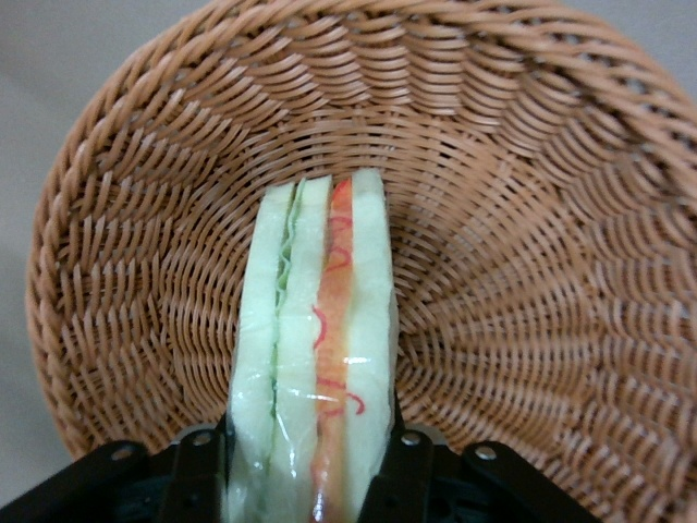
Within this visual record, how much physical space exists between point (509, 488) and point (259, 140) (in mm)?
166

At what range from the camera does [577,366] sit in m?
0.197

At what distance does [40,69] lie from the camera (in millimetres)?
211

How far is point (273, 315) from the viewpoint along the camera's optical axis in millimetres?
131

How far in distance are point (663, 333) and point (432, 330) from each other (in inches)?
3.66

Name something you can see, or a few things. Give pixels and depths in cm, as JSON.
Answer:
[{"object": "sandwich", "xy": [316, 327], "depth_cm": 12.7}, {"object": "basket", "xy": [523, 218], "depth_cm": 18.4}]

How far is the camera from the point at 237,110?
0.579ft

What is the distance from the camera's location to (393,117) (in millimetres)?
183

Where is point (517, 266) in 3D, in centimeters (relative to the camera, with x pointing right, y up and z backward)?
(7.4, 0.0, -18.8)

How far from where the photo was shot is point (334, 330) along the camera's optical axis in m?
0.126

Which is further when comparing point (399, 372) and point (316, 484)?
point (399, 372)

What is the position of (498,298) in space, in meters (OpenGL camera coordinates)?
(0.068, -0.014, -0.195)

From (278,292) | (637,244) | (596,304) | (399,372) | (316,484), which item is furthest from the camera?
(399,372)

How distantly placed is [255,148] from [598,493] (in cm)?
22.0

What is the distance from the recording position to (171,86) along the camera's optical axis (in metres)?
0.155

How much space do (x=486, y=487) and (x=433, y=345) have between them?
0.110 metres

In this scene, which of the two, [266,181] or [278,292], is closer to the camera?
[278,292]

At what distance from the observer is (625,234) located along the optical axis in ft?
0.540
